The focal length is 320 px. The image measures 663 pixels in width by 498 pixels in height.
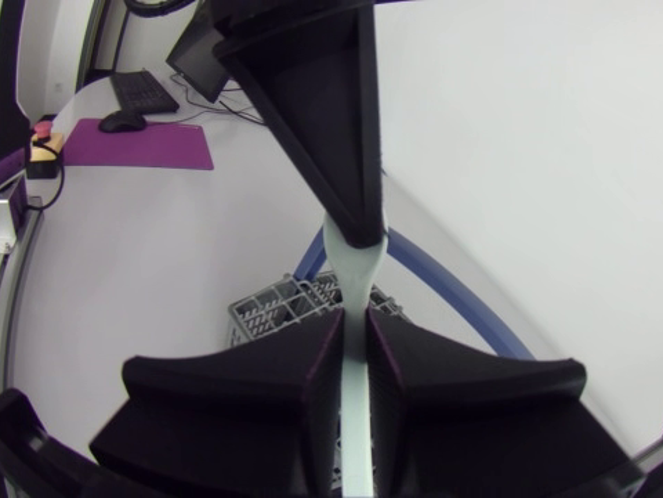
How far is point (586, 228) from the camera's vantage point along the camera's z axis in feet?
1.639

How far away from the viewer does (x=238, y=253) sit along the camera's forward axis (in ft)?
1.471

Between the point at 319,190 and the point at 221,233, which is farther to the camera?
the point at 221,233

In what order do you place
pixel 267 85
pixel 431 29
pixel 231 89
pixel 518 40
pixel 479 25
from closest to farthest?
pixel 267 85
pixel 518 40
pixel 479 25
pixel 431 29
pixel 231 89

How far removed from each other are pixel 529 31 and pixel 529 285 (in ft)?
2.120

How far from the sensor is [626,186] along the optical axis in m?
0.413

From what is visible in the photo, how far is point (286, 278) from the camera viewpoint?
0.875ft

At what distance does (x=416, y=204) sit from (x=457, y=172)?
0.539 feet

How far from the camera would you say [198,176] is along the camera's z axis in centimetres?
56.8

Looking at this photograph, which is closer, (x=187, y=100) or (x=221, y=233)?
(x=221, y=233)

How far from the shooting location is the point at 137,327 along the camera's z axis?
291mm

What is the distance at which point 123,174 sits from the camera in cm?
47.4

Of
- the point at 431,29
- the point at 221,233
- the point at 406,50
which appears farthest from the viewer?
the point at 406,50

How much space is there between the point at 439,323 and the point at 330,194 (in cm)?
45.3

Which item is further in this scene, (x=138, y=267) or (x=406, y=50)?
(x=406, y=50)

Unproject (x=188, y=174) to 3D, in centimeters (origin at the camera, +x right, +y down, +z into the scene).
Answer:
(-28.2, -14.0, 55.9)

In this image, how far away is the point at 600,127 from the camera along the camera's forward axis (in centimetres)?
44.3

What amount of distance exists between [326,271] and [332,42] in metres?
0.235

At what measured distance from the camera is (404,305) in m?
0.501

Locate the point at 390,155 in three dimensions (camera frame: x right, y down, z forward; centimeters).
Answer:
(18.8, -30.2, 97.5)

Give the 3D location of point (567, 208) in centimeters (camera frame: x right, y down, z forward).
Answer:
(50.5, -8.3, 53.5)

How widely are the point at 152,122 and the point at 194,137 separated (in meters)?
0.135

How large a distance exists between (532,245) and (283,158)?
64.9cm
